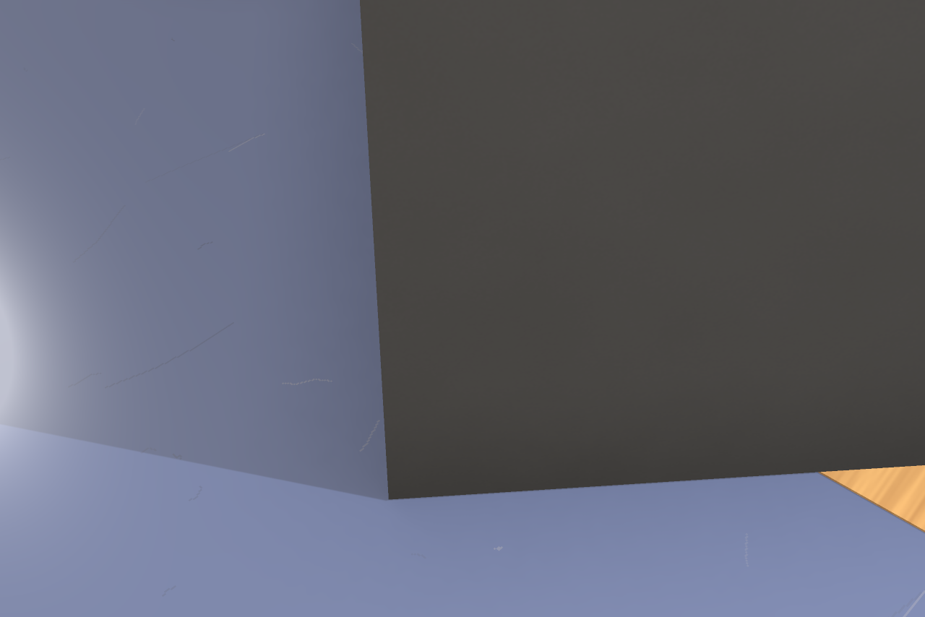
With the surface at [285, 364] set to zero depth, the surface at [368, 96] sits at -11.0 cm.
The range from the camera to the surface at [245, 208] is 35.6 cm.
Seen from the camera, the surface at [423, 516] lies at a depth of 28.1 cm.
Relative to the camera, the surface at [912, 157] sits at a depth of 22.3 cm.
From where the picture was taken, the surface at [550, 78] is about 20.4 cm away.
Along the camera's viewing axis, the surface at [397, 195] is 21.9 cm out.
